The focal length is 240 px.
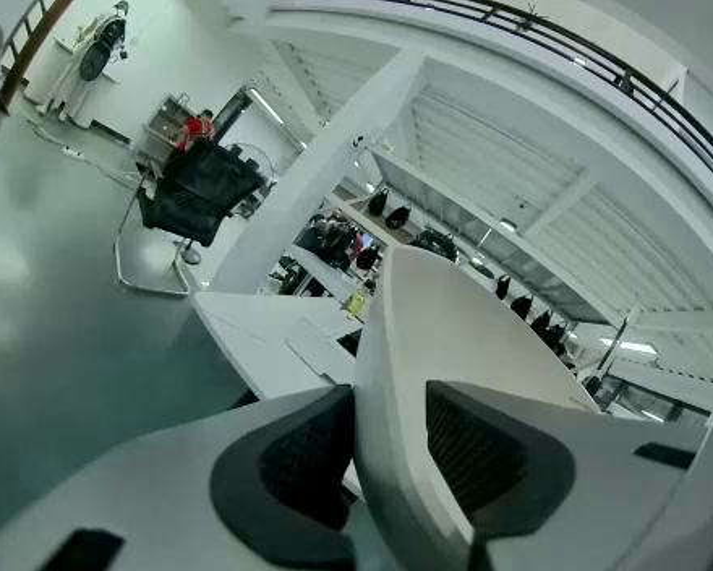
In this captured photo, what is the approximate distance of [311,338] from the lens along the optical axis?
1.834 feet

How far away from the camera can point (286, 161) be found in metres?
5.267

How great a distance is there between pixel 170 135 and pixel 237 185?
3.692m

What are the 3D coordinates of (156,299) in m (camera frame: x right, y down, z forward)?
(-1.262, 0.102, 1.343)

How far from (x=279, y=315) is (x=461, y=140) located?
2752 millimetres

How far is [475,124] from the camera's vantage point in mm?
1931

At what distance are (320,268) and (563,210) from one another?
225.1 centimetres

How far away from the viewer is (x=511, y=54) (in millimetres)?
1037

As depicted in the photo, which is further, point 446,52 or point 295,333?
point 446,52

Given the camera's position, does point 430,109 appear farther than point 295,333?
Yes

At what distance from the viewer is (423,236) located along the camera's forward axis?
1411 millimetres

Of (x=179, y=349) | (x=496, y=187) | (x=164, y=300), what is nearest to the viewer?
(x=179, y=349)

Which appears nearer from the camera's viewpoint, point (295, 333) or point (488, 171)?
point (295, 333)

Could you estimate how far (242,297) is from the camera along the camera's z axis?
24.46 inches

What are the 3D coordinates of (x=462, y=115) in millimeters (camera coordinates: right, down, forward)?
(1022, -1680, 1957)

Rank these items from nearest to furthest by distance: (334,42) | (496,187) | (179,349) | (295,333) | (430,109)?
(295,333) → (179,349) → (334,42) → (430,109) → (496,187)

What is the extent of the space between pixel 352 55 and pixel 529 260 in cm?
279.4

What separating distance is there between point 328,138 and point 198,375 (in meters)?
1.587

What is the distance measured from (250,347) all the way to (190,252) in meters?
2.949

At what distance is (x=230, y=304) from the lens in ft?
1.837

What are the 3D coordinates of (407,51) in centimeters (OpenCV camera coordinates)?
(33.7, -174.7, 134.4)

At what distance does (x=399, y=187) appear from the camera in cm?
193.2

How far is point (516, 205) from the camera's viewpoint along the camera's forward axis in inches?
102.91
